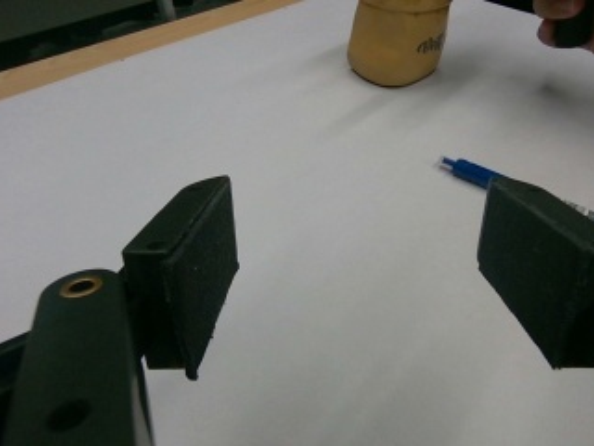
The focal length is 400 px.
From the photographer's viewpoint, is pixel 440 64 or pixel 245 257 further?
pixel 440 64

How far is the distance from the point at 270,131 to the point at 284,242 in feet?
0.351

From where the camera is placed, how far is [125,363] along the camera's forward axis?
0.058 m

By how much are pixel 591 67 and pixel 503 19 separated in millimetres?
128

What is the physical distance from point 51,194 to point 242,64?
0.196 metres

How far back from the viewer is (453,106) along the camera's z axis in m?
0.312

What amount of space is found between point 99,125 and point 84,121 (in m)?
0.013

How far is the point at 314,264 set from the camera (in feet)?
0.681

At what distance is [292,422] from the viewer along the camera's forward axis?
0.155 metres

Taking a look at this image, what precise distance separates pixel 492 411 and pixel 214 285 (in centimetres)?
12.9

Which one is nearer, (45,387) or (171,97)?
(45,387)

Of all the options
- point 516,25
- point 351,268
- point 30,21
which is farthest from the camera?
point 30,21

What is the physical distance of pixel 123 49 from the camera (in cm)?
42.7

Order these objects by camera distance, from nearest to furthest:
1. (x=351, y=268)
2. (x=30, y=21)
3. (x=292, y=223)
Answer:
(x=351, y=268)
(x=292, y=223)
(x=30, y=21)

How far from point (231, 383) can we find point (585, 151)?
0.280m

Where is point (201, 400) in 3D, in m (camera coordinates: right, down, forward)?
(-0.038, 0.070, 0.163)

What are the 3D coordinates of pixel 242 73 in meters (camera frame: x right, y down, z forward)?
(-0.047, -0.129, 0.352)

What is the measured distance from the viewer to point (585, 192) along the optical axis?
241 mm

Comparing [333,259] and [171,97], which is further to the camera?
[171,97]

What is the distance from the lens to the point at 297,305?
192 mm

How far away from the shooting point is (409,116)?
30.3 cm

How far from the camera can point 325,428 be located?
0.153 metres

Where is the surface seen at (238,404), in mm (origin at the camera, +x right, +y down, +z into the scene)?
(-23, 72, 161)
